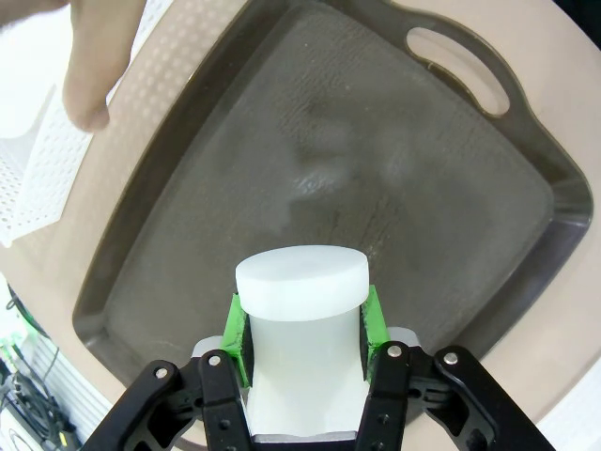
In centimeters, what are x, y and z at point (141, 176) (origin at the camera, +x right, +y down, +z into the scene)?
(-12.8, -4.4, 24.3)

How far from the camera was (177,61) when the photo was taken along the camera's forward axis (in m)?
0.247

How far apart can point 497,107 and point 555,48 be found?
8.6cm

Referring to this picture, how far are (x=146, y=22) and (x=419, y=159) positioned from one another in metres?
0.252

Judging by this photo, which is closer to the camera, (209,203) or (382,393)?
(382,393)

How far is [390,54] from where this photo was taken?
21.5cm

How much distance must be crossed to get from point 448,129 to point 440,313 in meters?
0.135

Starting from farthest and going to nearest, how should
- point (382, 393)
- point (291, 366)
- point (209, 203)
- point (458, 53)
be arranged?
point (209, 203) > point (458, 53) > point (291, 366) > point (382, 393)

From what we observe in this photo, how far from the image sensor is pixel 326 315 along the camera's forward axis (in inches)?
4.46

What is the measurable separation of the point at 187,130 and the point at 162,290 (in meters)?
0.140

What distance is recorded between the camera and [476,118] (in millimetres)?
210

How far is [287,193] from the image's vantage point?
246 millimetres

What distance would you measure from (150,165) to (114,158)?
0.060 meters

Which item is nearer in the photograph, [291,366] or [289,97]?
[291,366]

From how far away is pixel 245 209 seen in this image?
0.254m

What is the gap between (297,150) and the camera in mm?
240

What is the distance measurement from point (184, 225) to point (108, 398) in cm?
24.1

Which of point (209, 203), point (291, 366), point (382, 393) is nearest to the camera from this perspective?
point (382, 393)

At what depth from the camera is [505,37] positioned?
0.197 m

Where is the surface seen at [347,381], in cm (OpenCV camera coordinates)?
(1.6, 5.5, 11.8)

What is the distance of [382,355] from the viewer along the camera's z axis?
0.097 m

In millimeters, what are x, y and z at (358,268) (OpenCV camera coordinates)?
(19, 13, 121)

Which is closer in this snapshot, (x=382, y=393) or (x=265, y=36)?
(x=382, y=393)
